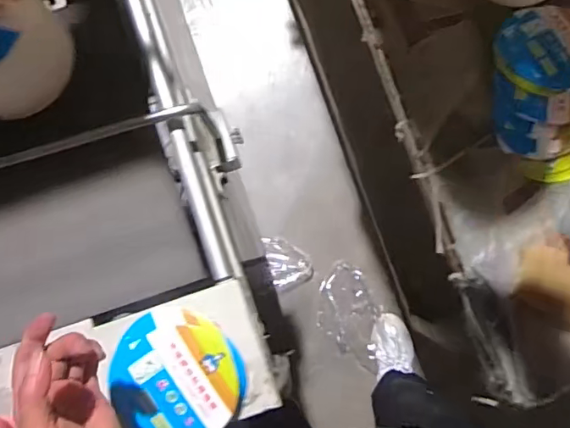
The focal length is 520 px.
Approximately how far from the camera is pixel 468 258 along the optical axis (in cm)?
63.4

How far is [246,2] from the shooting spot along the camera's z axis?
51.16 inches

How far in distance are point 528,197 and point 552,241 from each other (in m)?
0.059

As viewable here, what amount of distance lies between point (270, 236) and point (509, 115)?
2.305ft

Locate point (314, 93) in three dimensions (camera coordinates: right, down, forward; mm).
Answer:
(72, -293, 1267)

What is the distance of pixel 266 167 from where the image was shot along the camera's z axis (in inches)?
49.74

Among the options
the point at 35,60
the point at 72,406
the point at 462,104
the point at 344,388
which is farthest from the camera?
the point at 344,388

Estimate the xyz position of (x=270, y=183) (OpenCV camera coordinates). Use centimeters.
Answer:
(-3.5, -7.4, 126.0)

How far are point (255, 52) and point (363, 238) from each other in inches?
21.14

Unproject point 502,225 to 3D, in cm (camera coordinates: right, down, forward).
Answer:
(26.0, 1.4, 63.9)

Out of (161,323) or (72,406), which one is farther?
(161,323)

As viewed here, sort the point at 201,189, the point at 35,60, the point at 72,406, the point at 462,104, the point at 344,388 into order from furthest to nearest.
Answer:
the point at 344,388, the point at 462,104, the point at 201,189, the point at 35,60, the point at 72,406

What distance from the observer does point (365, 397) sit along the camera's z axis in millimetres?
1209

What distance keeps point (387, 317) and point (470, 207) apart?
0.614 meters

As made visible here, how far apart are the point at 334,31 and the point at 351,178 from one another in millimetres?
333

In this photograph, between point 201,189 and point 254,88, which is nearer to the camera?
point 201,189

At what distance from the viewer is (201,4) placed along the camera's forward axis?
50.48 inches

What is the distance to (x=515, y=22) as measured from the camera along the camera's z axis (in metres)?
0.651

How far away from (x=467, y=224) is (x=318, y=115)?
67.9 cm

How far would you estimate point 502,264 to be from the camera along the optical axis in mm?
635

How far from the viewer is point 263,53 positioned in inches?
51.48

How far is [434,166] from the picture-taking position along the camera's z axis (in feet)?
2.119
